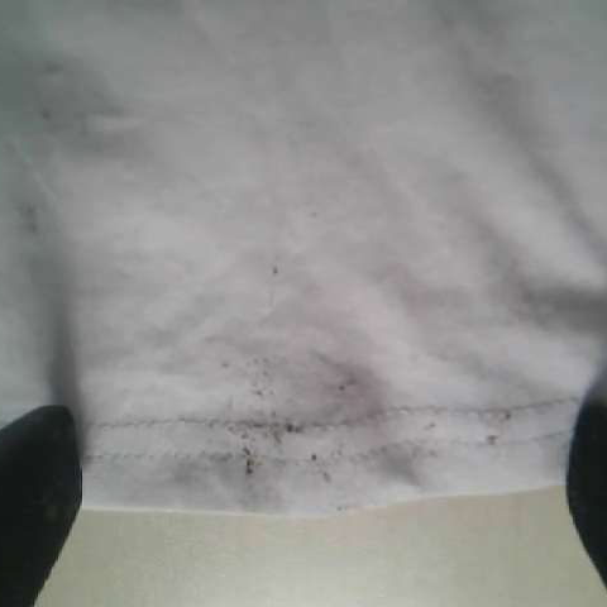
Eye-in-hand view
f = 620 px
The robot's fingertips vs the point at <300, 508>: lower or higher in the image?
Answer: higher
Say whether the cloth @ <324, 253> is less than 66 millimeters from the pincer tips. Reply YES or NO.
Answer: YES
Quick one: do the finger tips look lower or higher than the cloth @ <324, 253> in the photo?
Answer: lower
